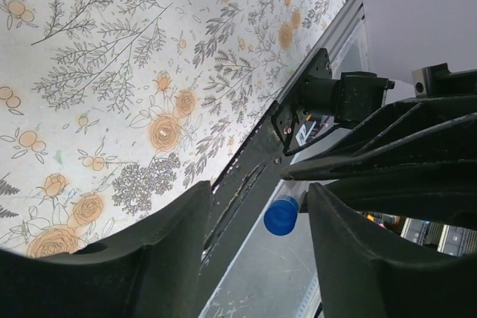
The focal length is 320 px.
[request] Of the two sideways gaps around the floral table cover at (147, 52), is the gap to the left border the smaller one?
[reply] yes
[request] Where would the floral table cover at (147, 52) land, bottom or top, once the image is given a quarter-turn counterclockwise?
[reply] bottom
